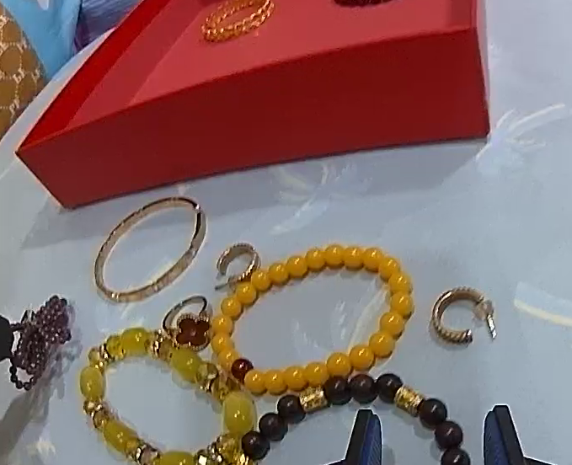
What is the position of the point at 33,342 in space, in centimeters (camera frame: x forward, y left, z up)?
(20.1, 11.0, -4.1)

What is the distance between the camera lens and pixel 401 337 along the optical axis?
0.15m

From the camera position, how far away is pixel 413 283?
0.544 feet

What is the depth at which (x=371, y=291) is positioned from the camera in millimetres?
171

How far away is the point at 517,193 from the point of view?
171 millimetres

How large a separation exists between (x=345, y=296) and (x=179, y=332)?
61mm

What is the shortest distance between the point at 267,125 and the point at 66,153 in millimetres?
113

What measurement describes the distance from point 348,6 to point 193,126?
0.16m

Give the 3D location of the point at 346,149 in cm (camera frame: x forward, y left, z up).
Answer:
(21.6, -2.4, 3.5)

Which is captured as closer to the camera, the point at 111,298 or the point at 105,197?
the point at 111,298

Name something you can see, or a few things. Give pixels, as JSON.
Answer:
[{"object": "dark bead bracelet", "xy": [454, 462]}]

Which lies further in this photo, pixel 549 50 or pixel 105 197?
pixel 105 197

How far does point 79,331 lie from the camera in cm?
22.3

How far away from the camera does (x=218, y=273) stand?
0.21m

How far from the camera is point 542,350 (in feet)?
0.43

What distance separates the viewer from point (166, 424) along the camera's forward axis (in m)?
0.17

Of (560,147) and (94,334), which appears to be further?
(94,334)

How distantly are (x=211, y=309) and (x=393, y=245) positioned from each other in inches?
2.82
